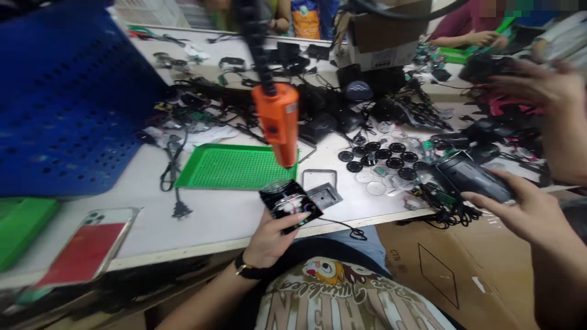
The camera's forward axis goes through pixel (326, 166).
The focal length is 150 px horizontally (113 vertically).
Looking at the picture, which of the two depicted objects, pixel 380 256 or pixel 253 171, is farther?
pixel 380 256

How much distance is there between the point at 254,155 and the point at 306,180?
0.554ft

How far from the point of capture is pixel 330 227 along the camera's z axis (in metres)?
0.321

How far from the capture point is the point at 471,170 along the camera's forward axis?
24.2 cm

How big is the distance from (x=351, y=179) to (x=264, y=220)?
0.775 feet

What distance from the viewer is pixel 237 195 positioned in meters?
0.335

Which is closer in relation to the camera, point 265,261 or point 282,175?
point 265,261

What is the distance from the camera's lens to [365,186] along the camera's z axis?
37.9 cm

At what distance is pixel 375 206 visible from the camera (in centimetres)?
36.1

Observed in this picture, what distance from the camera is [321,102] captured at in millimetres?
459

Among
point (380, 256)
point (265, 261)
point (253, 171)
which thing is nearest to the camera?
point (265, 261)

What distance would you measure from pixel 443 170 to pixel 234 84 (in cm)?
70.8

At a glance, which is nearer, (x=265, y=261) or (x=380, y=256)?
(x=265, y=261)

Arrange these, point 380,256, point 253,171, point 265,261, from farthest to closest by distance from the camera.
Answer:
point 380,256 > point 253,171 > point 265,261

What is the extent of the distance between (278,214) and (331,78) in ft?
2.478

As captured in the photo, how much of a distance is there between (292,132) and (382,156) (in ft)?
1.074

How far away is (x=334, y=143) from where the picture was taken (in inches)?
17.96

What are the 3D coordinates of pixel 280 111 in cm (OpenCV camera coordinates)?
(-3.7, -5.8, 11.8)

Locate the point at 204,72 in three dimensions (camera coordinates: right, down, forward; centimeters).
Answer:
(-46.5, -46.9, 55.6)

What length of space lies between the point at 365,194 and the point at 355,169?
97mm

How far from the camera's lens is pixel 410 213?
0.364 m

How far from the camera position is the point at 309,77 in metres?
0.616

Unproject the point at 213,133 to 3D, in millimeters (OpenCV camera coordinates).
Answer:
(-317, -121, 411)
